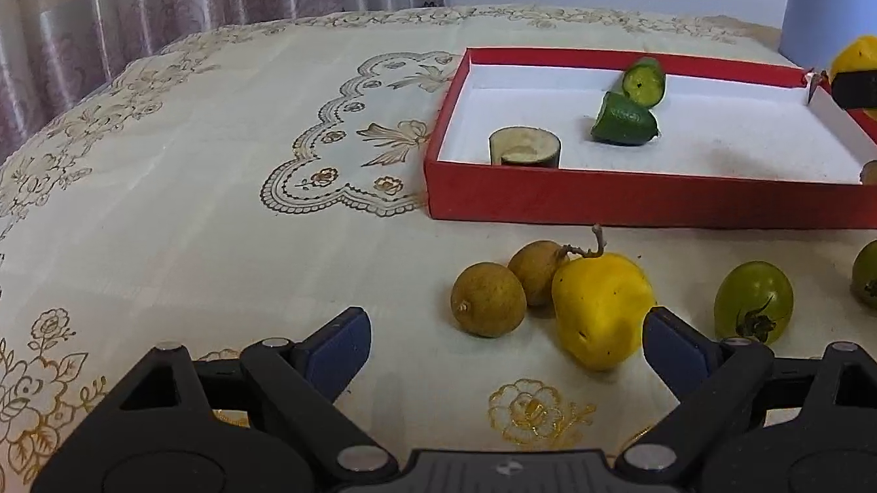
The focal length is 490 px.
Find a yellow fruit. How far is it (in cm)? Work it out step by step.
Position in the image: (601, 294)
Opposite edges: (562, 344), (638, 268)
Apparent size = √((638 - 562)² + (344 - 268)²) = 107 px
True size ≈ 4.0 cm
Depth = focal length · true size / apparent size = 490 · 4.0 / 107 = 18.3 cm
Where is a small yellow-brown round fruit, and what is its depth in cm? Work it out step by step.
Position in the image: (487, 300)
Opposite edges: (450, 300), (525, 300)
Apparent size = 525 - 450 = 75 px
True size ≈ 2.8 cm
Depth = focal length · true size / apparent size = 490 · 2.8 / 75 = 18.3 cm
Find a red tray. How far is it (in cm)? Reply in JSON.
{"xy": [746, 155], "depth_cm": 31.1}
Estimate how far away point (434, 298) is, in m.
0.203
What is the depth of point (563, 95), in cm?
38.0
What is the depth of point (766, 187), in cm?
22.3
